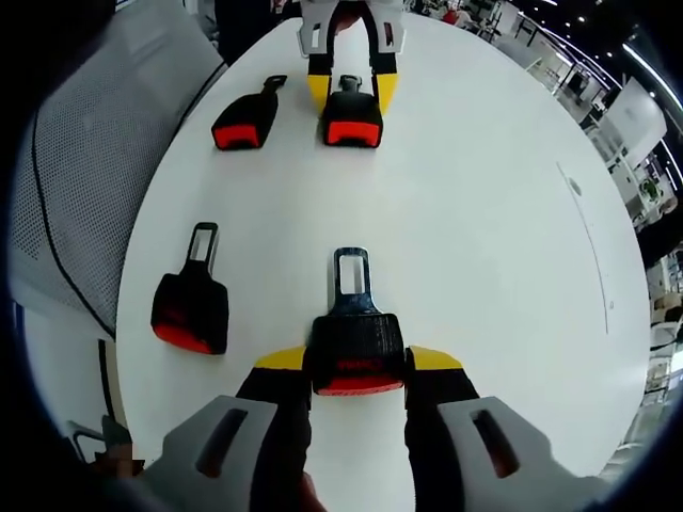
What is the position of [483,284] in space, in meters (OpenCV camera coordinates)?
(0.111, 0.024, 0.163)

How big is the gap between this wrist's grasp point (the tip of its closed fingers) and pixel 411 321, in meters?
0.05

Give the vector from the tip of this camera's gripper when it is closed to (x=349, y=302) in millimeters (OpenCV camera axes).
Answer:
(-4, -33, 13)

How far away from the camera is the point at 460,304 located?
0.15 m

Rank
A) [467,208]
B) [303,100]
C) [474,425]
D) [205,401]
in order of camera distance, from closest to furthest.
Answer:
[474,425]
[205,401]
[467,208]
[303,100]

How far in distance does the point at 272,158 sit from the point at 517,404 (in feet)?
1.04

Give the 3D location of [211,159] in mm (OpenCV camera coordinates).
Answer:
(-136, -95, 179)

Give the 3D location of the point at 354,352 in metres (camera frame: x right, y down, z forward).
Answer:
(0.003, 0.051, 0.112)

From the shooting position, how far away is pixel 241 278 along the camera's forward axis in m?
0.14

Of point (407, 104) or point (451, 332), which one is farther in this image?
point (407, 104)

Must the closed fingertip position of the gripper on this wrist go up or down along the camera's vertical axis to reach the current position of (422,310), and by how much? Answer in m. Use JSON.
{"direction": "up", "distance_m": 0.023}

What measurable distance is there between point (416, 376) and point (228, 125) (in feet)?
0.74

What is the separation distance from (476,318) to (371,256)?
9.6 centimetres

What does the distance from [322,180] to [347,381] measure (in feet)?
0.49

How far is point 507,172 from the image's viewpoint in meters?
0.23

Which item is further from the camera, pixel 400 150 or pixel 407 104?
pixel 407 104

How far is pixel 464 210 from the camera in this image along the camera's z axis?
18.7cm

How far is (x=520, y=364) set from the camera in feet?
0.46

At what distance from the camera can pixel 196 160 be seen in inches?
6.98

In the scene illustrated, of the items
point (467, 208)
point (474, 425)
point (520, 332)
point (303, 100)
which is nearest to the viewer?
point (474, 425)

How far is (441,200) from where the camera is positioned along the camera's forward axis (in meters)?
0.19

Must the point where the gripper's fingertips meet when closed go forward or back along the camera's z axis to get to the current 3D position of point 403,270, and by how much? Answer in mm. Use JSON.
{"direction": "forward", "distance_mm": 33}

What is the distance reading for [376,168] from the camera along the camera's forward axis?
192mm

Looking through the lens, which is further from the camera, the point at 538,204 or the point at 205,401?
the point at 538,204

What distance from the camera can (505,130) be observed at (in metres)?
0.27

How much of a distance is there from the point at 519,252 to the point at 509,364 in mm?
109
